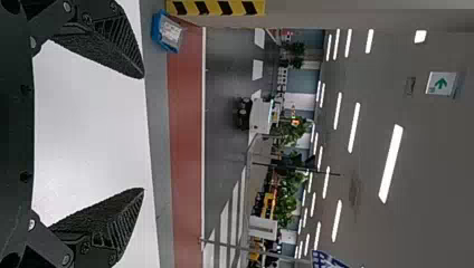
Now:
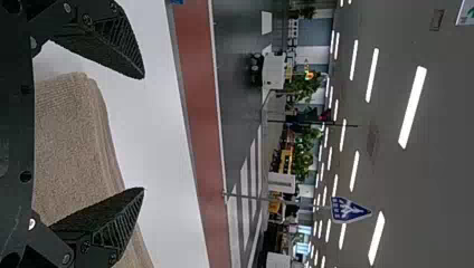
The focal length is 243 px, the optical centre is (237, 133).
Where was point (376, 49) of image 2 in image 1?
[357, 103]
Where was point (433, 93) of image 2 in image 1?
[409, 151]
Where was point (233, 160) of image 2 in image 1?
[213, 201]
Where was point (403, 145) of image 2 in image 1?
[383, 199]
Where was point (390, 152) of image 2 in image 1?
[371, 205]
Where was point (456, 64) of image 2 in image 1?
[428, 127]
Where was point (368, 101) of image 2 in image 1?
[350, 151]
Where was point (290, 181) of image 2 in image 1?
[271, 227]
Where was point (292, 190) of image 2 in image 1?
[273, 236]
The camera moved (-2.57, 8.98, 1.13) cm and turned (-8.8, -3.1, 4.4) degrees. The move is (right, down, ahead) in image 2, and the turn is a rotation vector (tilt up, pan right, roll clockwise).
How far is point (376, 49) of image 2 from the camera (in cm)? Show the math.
Match in image 1: (357, 103)
Lens distortion: small
Corrected for the turn = (357, 103) rotated by (8.8, 3.1, -4.4) degrees = (374, 52)
Parallax in y = 52 - 49 = 3 px, too small to triangulate
Depth ≈ 561.0 cm
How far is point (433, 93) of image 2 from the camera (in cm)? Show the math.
Match in image 1: (409, 151)
Lens distortion: small
Corrected for the turn = (409, 151) rotated by (8.8, 3.1, -4.4) degrees = (430, 99)
Parallax in y = 99 - 93 = 6 px, too small to triangulate
Depth ≈ 311.0 cm
